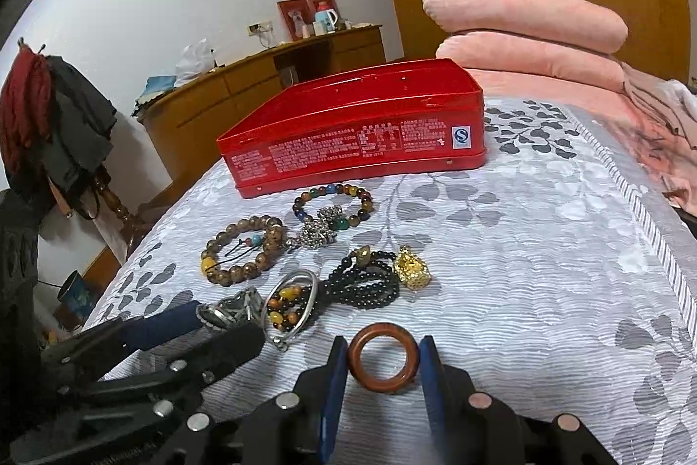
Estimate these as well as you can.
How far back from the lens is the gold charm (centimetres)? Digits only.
16.2
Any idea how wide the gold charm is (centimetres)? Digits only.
2.4
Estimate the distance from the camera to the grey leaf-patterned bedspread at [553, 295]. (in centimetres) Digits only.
14.0
